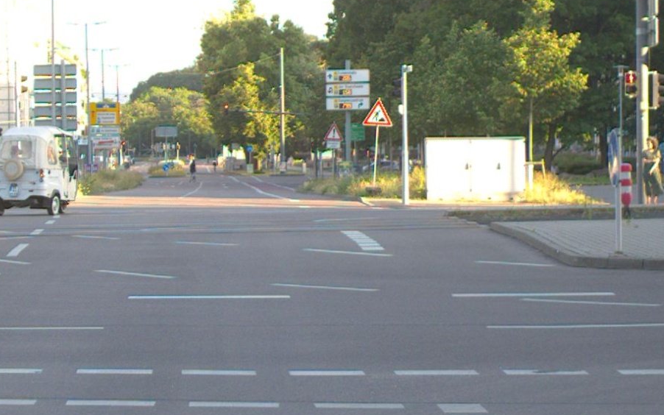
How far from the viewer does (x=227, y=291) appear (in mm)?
23625

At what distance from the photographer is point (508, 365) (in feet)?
55.7

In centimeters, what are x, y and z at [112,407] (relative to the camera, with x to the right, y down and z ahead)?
(-126, 114, 1445)

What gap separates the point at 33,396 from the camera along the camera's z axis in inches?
589

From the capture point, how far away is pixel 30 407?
1444 cm

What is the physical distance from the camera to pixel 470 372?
1655 centimetres

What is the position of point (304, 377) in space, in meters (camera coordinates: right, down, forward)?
(-0.18, 1.09, 16.19)

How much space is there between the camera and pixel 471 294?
76.1ft

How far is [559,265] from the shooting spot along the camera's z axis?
2696 centimetres

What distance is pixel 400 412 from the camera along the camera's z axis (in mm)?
14441

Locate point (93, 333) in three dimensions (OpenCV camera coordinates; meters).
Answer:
(-1.82, 0.96, 19.16)

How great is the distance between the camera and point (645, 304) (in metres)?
21.9

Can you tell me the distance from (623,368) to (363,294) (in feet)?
21.1
